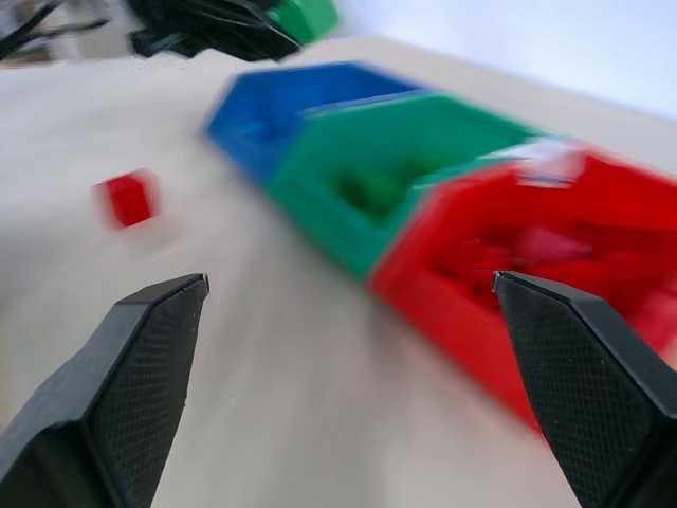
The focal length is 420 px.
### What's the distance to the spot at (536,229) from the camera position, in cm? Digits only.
24.1

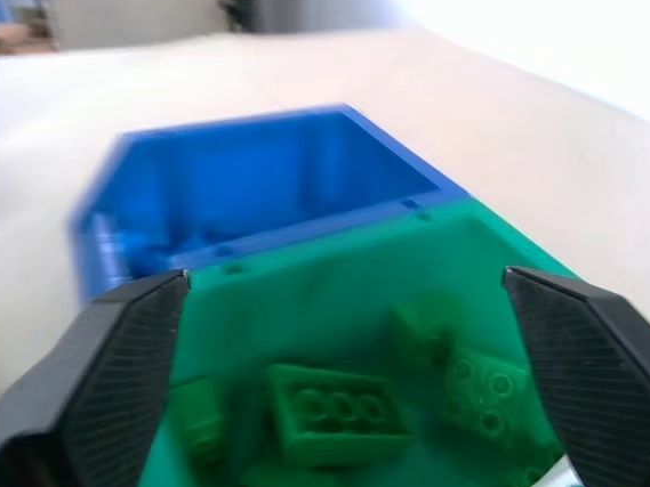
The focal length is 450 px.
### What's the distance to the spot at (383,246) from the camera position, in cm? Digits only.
18.4

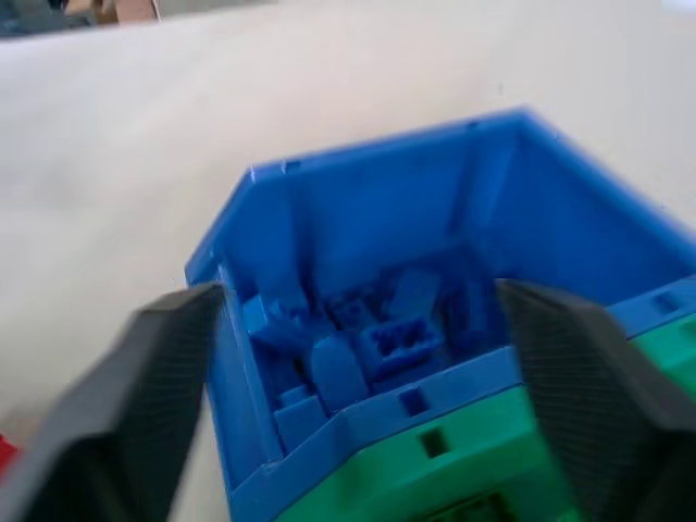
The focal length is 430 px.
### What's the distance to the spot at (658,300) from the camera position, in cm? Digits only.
12.9

